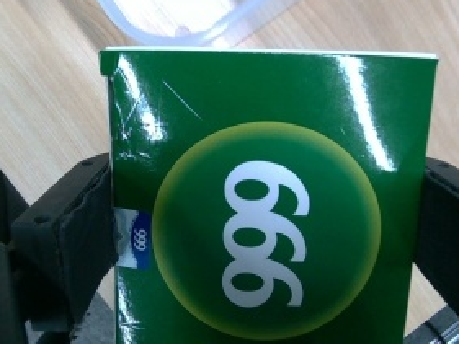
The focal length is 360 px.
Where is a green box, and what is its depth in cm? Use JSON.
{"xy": [268, 139], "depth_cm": 8.0}
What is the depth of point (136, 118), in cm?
8.2
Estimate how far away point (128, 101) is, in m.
0.081
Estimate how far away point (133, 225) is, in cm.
8.6
